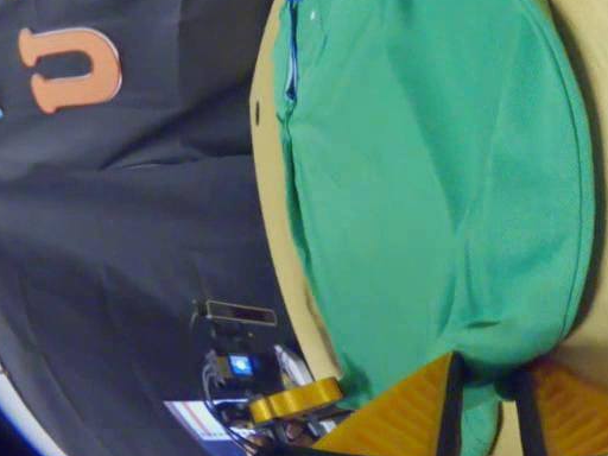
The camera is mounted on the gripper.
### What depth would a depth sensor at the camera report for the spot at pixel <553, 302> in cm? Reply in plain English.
9.3cm.

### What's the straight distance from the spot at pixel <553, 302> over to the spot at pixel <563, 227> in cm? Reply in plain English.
About 2.7cm.

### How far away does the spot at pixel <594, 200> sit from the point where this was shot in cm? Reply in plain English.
Its depth is about 8.1cm.

